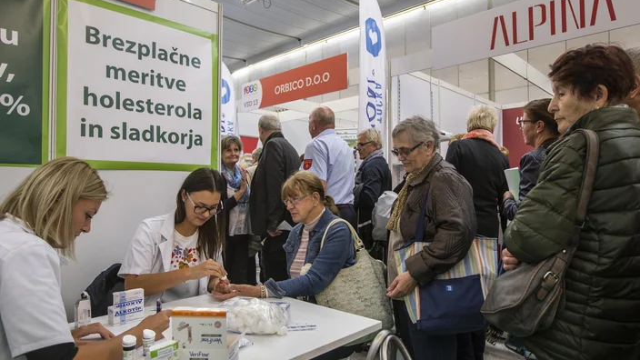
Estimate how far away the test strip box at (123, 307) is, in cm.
153.2
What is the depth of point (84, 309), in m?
1.439
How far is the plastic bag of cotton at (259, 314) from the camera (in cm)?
140.7
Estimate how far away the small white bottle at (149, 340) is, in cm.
110.5
